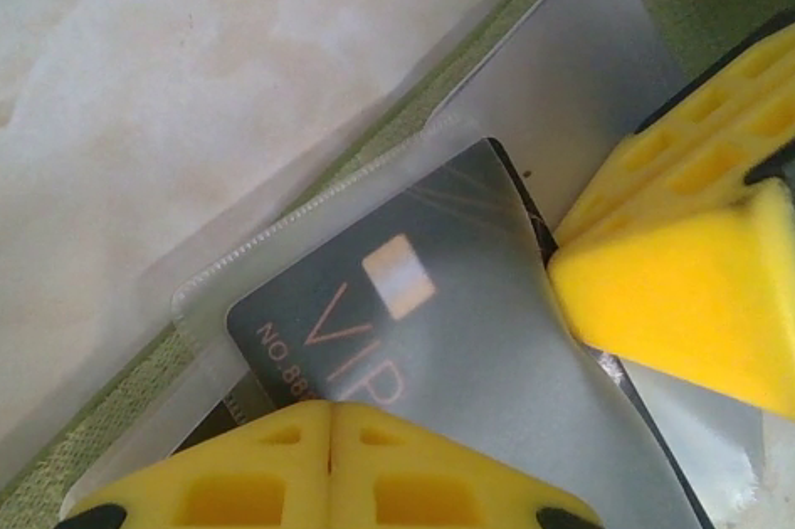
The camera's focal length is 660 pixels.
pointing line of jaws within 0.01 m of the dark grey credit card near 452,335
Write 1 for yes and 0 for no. 0
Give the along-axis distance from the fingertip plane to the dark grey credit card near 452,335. Moving straight along its axis, the tool tip reaches the level of the dark grey credit card near 452,335 after 0.012 m.
